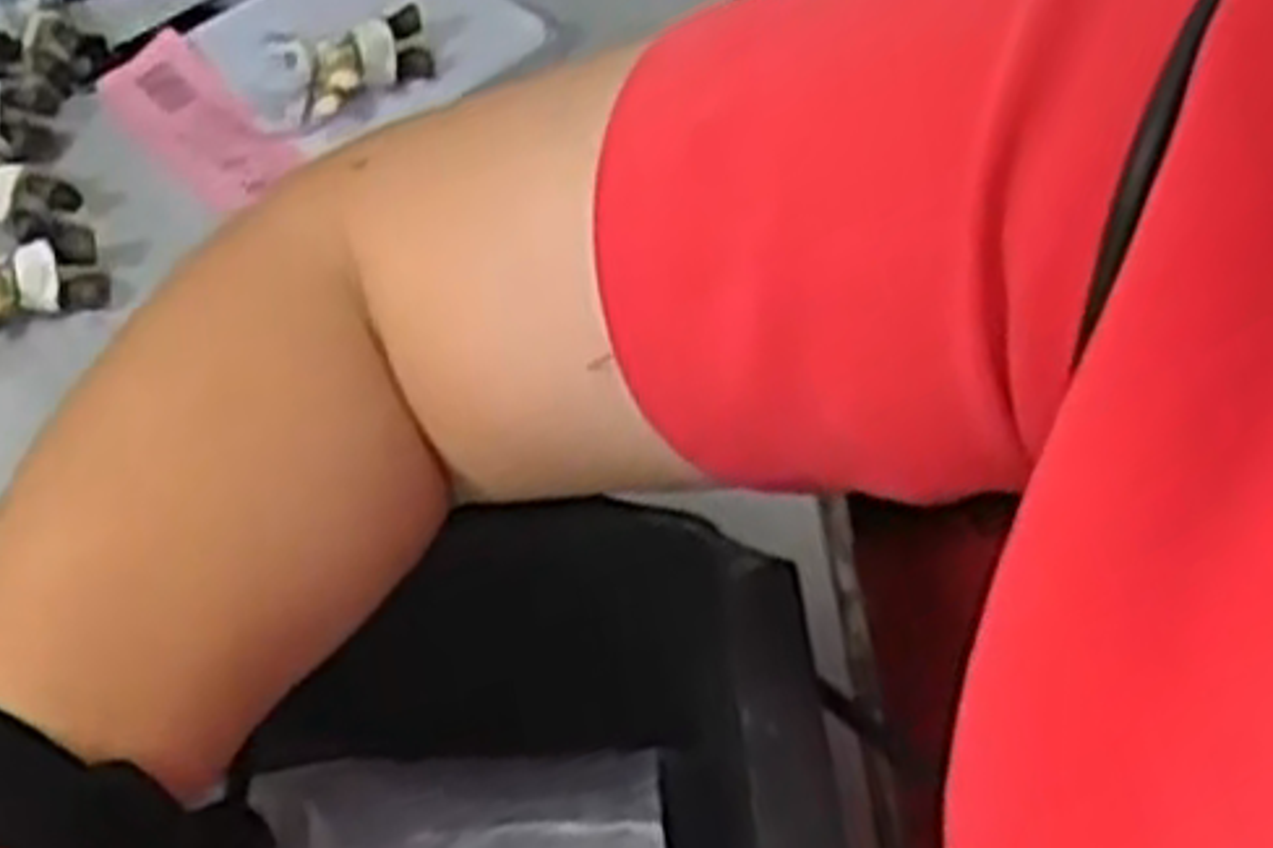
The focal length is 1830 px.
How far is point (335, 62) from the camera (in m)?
0.579
